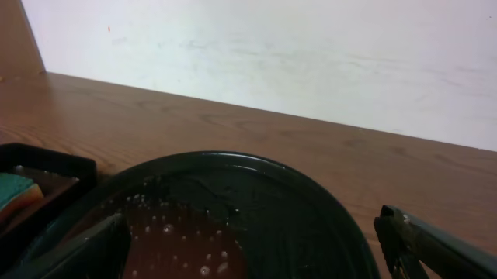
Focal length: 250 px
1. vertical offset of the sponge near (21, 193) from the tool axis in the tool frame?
Shift 125 millimeters down.
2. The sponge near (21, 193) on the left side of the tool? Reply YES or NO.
YES
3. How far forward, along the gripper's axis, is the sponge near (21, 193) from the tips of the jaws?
186 millimeters ahead.
